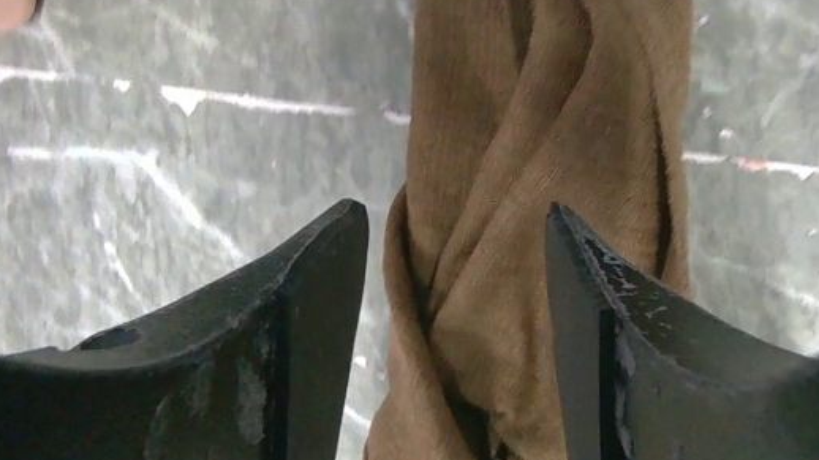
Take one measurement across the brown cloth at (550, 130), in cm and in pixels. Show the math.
Real span ≈ 9.1 cm
Opposite edges: (412, 118), (680, 143)
Span in pixels = √((680 − 412)² + (143 − 118)²) = 269 px
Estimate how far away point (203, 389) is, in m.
0.063
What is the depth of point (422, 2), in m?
0.235
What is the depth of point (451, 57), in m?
0.233
